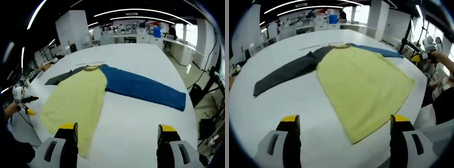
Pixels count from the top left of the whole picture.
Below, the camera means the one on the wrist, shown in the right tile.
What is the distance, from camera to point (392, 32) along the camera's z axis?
3.064m

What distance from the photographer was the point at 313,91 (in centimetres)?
19.6

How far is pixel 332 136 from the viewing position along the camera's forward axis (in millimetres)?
126

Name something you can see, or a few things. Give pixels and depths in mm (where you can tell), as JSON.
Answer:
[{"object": "white table", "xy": [279, 107]}, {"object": "thin pale strip", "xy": [315, 46], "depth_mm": 411}, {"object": "blue sleeve", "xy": [381, 51], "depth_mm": 434}, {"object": "dark grey sleeve", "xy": [286, 72], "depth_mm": 235}]

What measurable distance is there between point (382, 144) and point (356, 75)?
0.213m

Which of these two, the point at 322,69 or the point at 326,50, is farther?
the point at 326,50

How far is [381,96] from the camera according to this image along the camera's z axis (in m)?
0.197

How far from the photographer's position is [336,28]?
197.7cm

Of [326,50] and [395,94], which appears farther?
[326,50]

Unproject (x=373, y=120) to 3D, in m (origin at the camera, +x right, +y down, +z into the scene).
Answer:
(0.071, 0.081, 0.152)

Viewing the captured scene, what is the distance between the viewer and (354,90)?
0.206m

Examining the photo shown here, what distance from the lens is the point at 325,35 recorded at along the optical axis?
0.632 meters

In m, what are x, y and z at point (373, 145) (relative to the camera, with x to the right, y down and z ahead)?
(0.063, 0.126, 0.113)

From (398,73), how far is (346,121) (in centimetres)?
30.3

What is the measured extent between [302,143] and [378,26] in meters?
4.591

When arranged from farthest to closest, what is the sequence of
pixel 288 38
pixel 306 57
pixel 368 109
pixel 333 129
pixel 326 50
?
pixel 288 38, pixel 326 50, pixel 306 57, pixel 368 109, pixel 333 129

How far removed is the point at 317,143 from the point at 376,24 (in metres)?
4.631

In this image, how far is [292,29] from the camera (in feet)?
3.630
